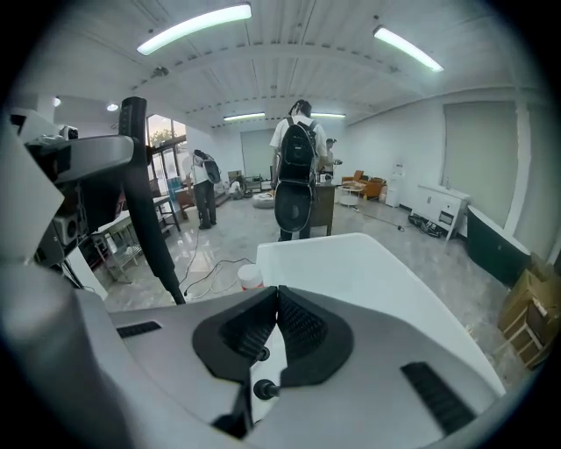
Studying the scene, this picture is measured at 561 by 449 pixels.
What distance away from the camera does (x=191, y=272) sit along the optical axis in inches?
52.61

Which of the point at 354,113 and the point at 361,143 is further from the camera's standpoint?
the point at 361,143

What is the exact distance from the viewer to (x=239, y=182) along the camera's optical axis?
4737 millimetres

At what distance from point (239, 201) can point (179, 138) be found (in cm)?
411.2

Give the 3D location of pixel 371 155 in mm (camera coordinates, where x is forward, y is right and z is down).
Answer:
(3662, 3029, -2181)

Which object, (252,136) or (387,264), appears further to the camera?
(252,136)

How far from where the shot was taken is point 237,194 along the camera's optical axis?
4480 millimetres

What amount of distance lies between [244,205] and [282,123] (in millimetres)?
2973

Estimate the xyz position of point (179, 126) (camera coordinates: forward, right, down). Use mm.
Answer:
(4039, -4311, -3980)

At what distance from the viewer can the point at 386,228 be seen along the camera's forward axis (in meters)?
2.021

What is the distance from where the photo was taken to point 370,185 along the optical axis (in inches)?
134.60

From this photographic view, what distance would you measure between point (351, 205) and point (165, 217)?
4341 mm

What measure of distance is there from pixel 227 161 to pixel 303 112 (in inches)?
188.81

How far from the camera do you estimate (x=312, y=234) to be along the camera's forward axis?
202.7 centimetres

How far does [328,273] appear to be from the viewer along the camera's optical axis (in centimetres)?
82.8

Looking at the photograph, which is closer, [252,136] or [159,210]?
[159,210]

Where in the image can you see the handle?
[145, 203]

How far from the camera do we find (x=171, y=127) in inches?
155.67
